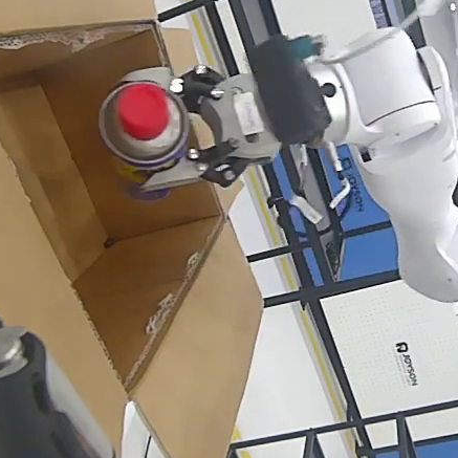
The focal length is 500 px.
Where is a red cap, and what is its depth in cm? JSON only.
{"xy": [140, 105], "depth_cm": 35.6}
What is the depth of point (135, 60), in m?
0.540
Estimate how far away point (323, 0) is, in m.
3.040
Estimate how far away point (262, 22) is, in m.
1.212
